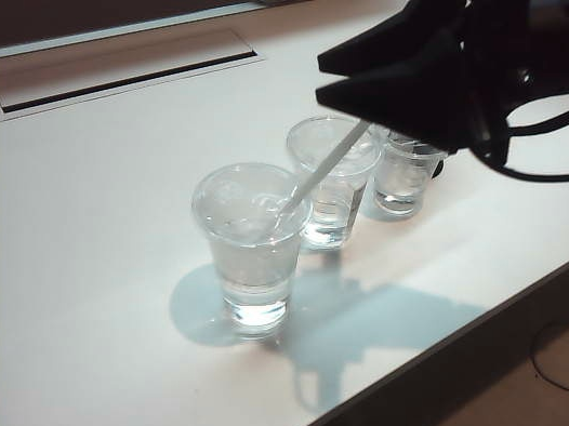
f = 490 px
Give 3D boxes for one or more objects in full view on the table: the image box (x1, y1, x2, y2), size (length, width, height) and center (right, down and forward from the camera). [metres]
clear plastic cup: [193, 163, 312, 335], [0.086, 0.075, 0.151], [-0.029, 0.041, 0.459] m

